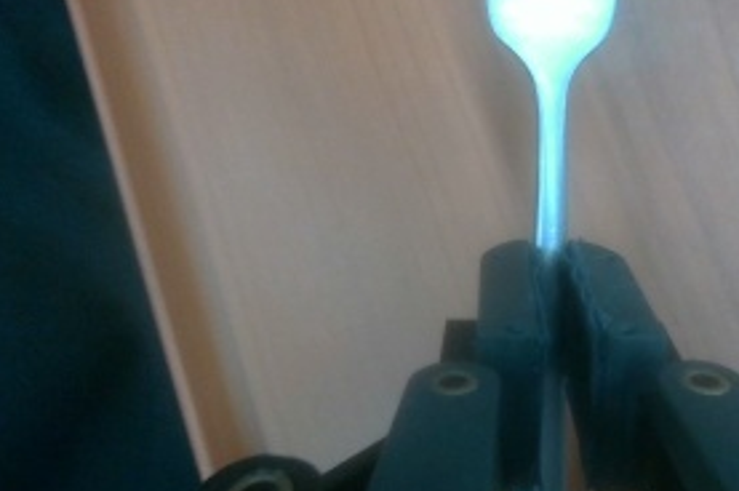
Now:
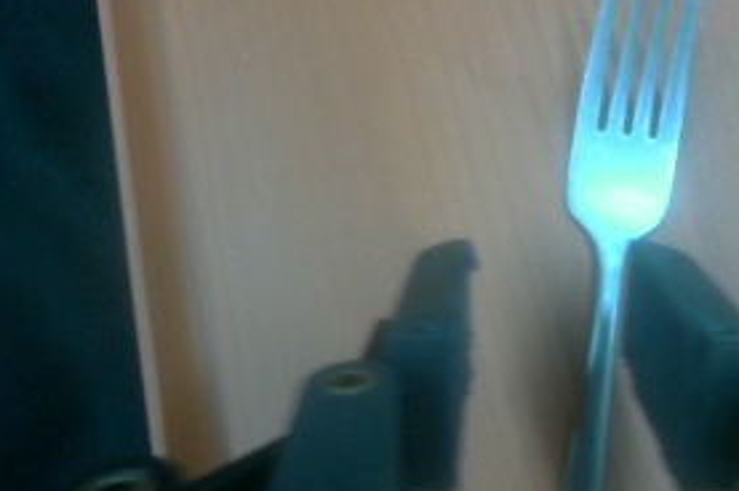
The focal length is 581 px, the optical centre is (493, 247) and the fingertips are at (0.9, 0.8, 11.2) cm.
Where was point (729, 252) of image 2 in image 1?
[673, 100]
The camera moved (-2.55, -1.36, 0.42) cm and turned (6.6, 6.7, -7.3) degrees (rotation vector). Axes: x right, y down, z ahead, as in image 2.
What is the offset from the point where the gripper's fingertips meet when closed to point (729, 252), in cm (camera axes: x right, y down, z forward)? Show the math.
Same point in image 1: (673, 100)
Lens distortion: small
Without the rotation = (673, 100) rotated by (-6.6, -6.7, 7.3) degrees = (610, 191)
Shift in x = 610 - 729 = -119 px
Pixels from centre = 610 - 493 = 117 px
Depth = (focal length * move right - pixels from centre * move ahead) / shift = (581 * (-2.55) - 117 * 0.42) / (-119) = (-1481.55 - 49.14) / (-119) = -1530.69 / (-119) = 12.9 cm
Right of the camera = (x - centre x) * depth / focal length = (729 - 493) * 12.9 / 581 = 5.2 cm
Down from the camera = (y - centre y) * depth / focal length = (252 - 247) * 12.9 / 581 = 0.1 cm
From the fingertips = (right, down, depth) - fingertips = (5.2, 0.1, 12.9) - (0.9, 0.8, 11.2) = (4.3, -0.7, 1.7) cm
Between the fingers? no
